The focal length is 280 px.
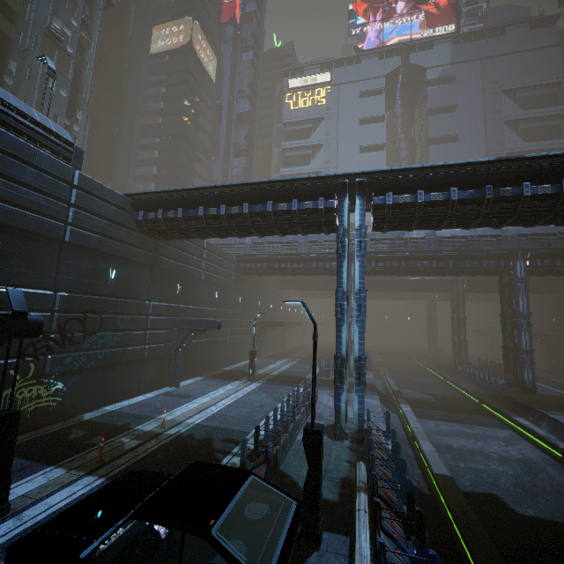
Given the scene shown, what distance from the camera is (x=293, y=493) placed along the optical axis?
8.41 m

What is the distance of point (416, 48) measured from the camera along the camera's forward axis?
182 feet

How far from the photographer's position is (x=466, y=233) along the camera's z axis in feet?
83.5

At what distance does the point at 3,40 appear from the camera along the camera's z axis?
77.6 ft

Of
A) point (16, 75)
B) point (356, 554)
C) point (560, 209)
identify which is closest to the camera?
point (356, 554)

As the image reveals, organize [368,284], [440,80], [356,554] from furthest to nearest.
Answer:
[440,80] > [368,284] > [356,554]

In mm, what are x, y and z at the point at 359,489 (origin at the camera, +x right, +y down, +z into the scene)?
(2023, 5384, 7316)

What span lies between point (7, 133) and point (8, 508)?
41.6 feet

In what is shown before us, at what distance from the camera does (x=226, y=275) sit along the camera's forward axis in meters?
29.2

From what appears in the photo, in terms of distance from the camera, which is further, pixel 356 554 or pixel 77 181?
pixel 77 181

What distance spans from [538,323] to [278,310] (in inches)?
1572

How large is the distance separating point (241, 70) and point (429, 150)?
4233cm

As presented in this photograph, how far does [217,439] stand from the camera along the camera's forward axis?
39.2 ft

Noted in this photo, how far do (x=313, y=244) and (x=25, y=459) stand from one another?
2462cm

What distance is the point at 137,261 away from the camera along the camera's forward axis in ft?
57.2

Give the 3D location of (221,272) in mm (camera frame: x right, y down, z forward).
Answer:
(-6000, -920, 28031)

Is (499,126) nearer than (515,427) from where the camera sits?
No

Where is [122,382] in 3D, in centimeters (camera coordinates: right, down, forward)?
(-940, 591, 1667)

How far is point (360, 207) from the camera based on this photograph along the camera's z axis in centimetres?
1344

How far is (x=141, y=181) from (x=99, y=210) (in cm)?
3783

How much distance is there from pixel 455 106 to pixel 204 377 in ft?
206

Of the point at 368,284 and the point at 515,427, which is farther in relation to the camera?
the point at 368,284

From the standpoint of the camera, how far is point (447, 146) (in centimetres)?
5134
